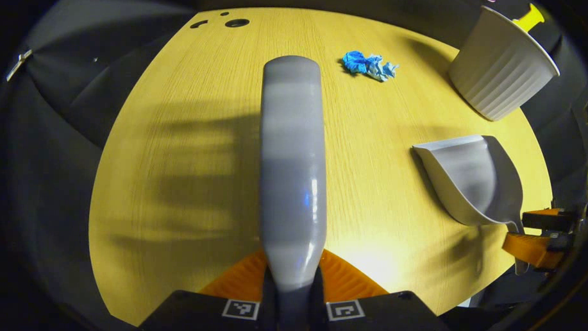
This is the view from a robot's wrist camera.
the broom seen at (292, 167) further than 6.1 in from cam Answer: no
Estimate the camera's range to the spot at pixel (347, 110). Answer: roughly 25.3 cm
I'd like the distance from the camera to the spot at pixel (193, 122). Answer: roughly 21.7 cm
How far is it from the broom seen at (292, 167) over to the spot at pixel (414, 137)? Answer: roughly 22.9 cm
